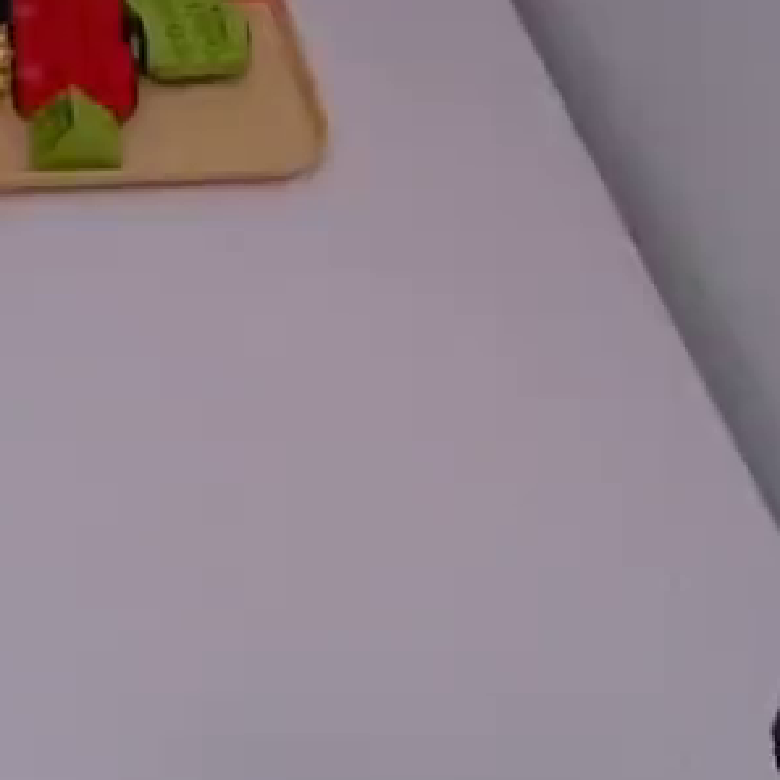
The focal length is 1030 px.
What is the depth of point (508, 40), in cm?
63.2
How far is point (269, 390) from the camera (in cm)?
45.2
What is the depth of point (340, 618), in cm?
39.6
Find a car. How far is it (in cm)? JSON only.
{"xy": [190, 32], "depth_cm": 54.4}
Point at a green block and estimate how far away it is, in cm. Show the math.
Pixel: (72, 132)
Edge pixels: (30, 130), (119, 130)
Span in pixels = 119 − 30 = 89 px
Actual span ≈ 4.3 cm
Distance from the camera = focal length × actual span ÷ span in pixels = 1030 × 4.3 ÷ 89 = 49.8 cm
